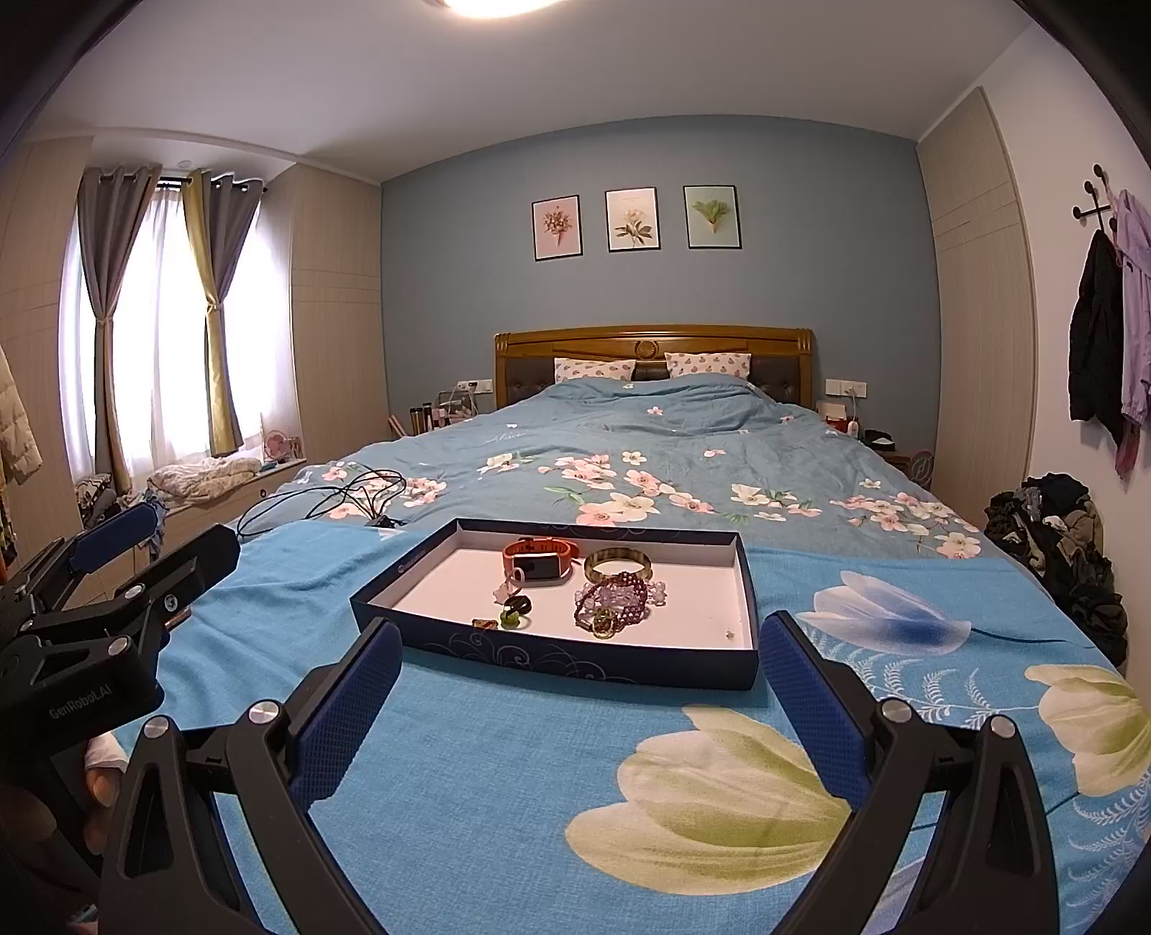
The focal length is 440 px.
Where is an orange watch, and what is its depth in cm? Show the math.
Position in the image: (545, 559)
Endpoints: (503, 559), (572, 559)
Apparent size = 572 − 503 = 69 px
Physical size ≈ 6.3 cm
Depth = focal length × physical size ÷ apparent size = 440 × 6.3 ÷ 69 = 40.2 cm
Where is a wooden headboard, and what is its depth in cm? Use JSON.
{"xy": [781, 352], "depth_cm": 203.3}
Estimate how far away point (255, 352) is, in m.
2.067
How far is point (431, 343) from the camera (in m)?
2.698
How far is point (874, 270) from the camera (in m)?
1.789
